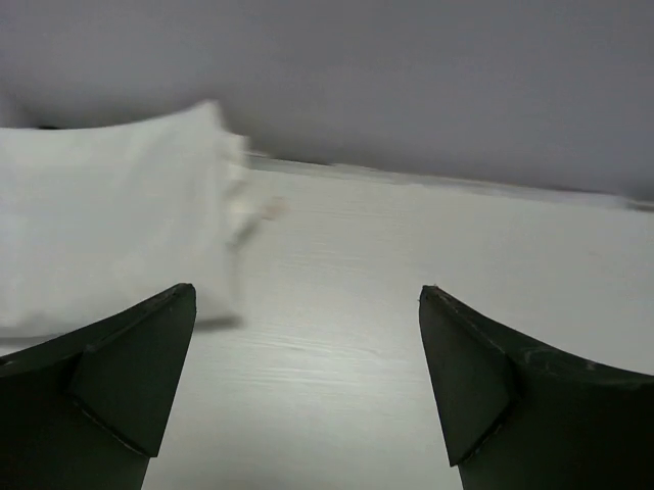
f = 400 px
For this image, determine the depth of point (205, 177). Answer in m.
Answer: Estimated at 0.433 m.
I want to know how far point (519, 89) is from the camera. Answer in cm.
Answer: About 37.8 cm from the camera.
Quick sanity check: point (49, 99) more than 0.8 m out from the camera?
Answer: nope
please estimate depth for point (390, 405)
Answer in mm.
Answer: It's roughly 387 mm from the lens.
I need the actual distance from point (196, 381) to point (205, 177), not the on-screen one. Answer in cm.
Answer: 21.1 cm
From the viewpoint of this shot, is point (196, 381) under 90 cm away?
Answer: yep
